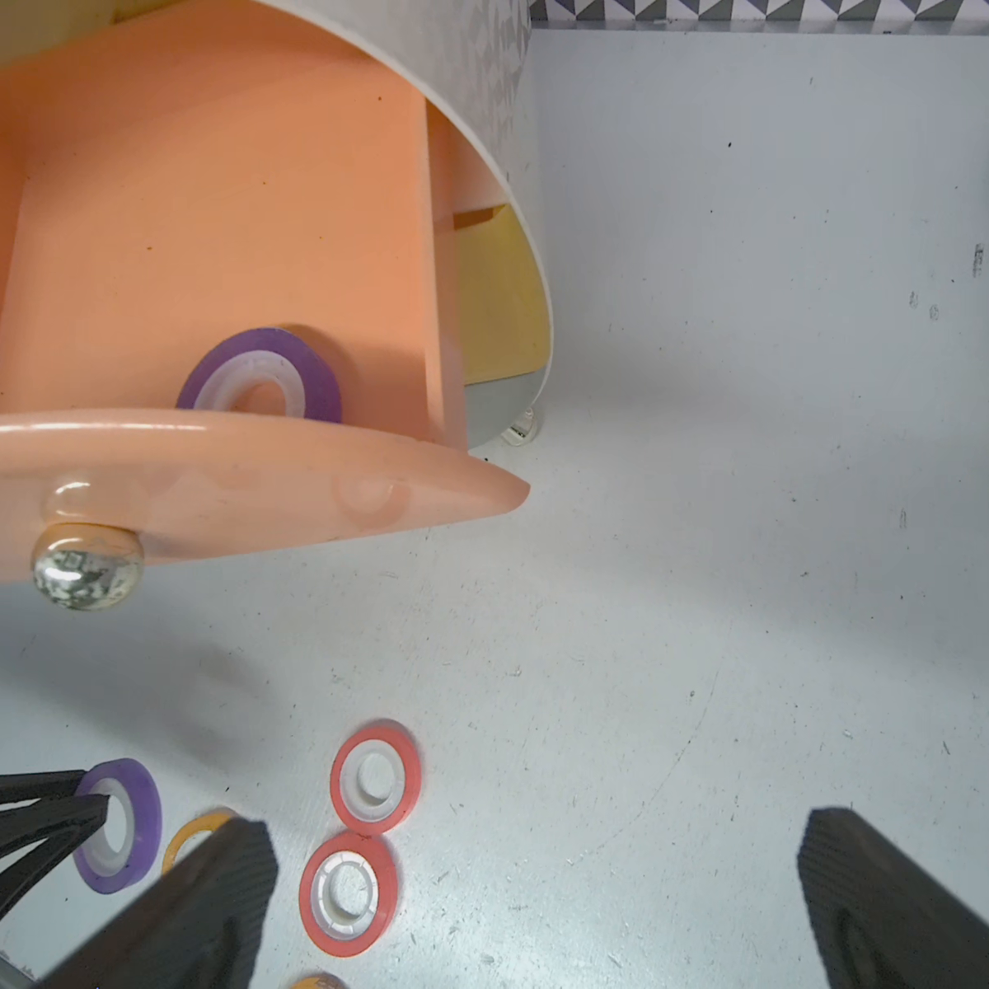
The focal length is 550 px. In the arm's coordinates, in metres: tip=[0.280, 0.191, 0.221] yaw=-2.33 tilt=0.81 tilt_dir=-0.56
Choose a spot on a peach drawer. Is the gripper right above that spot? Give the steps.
Peach drawer: pixel (98, 479)
Going straight down, the gripper lands at: (584, 752)
Offset right in the picture ≈ -0.081 m
Offset up in the picture ≈ 0.058 m
Picture right, in the arm's axes = (cos(yaw), sin(yaw)) = (cos(-2.33), sin(-2.33)) = (-0.688, -0.725)
Picture up, in the arm's axes = (-sin(yaw), cos(yaw)) = (0.725, -0.688)
Move = offset right * picture right + offset up * picture up = -0.081 * (-0.688, -0.725) + 0.058 * (0.725, -0.688) = (0.098, 0.019) m
Target = tip + move = (0.280, 0.191) + (0.098, 0.019) = (0.378, 0.210) m
Length of the move = sqrt(0.098^2 + 0.019^2) = 0.100 m
Lined up (within 0.02 m)? 0.100 >= 0.02, so no
